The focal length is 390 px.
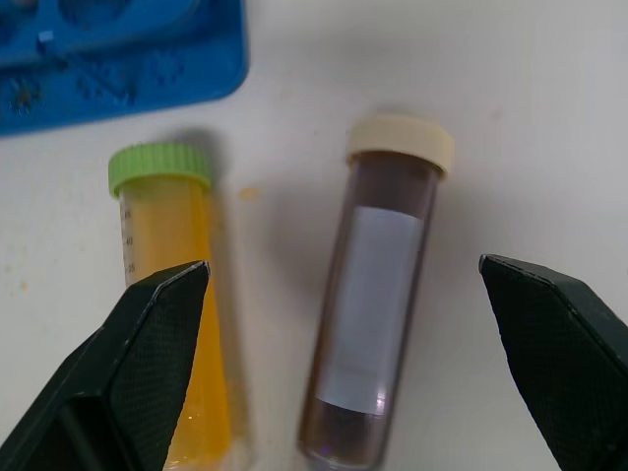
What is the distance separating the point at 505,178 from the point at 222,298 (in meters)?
0.111

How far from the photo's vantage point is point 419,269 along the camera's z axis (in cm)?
12.8

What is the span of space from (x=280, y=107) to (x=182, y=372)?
0.371 ft

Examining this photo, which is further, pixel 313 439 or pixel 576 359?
pixel 313 439

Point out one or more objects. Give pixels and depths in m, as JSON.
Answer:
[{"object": "brown tube", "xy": [373, 314], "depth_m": 0.117}]

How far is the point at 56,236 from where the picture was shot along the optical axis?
0.539 ft

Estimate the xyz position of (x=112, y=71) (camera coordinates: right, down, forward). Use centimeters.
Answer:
(-8.5, -7.0, 16.2)

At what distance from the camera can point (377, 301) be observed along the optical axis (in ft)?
0.386

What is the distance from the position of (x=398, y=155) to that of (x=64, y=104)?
0.144 m

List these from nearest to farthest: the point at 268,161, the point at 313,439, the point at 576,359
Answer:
the point at 576,359
the point at 313,439
the point at 268,161

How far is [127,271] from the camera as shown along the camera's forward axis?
135mm

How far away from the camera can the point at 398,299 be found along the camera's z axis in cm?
11.8

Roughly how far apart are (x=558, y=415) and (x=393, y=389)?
54 millimetres

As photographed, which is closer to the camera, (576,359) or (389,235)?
(576,359)

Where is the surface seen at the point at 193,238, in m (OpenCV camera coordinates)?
(-0.042, 0.001, 0.135)

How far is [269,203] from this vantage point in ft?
0.490

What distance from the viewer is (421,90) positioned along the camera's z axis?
149 millimetres

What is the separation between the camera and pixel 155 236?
0.133 meters
